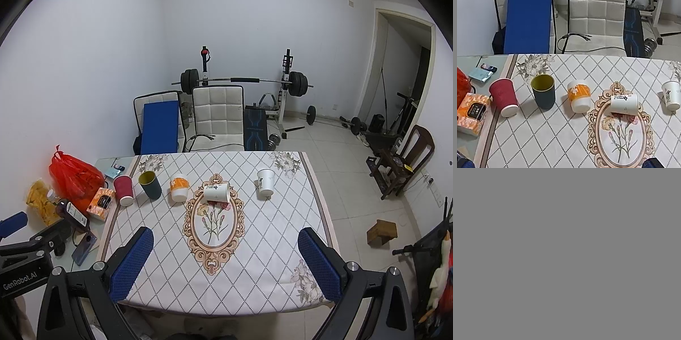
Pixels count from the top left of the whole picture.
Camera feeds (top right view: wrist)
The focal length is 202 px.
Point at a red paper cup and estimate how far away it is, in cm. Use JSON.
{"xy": [504, 97], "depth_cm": 65.1}
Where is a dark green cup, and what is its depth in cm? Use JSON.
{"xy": [543, 92], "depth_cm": 61.0}
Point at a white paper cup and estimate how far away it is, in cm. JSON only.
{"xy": [670, 95], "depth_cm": 63.0}
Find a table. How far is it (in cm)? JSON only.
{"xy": [556, 156], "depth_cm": 58.6}
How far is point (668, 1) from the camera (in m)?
2.156
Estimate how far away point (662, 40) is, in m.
2.018
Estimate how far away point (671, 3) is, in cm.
216.5
